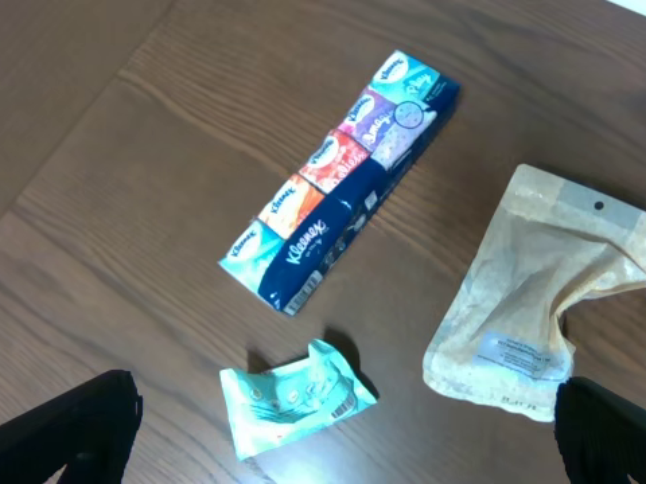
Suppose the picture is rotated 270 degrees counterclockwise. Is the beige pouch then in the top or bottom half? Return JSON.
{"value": "bottom"}

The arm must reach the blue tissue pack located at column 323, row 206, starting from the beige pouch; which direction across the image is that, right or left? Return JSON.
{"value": "left"}

